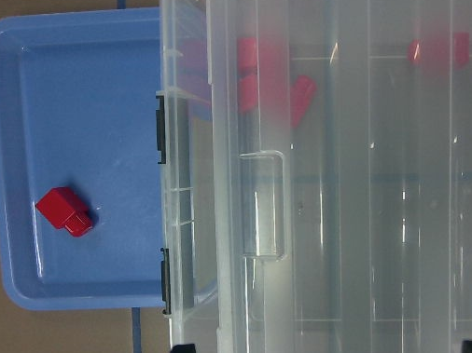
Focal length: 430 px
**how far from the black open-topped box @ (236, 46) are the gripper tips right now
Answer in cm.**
can't see any black open-topped box

**Quick one: fingertip distance to the red block @ (64, 210), in cm?**
~41.6 centimeters

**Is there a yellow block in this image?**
no

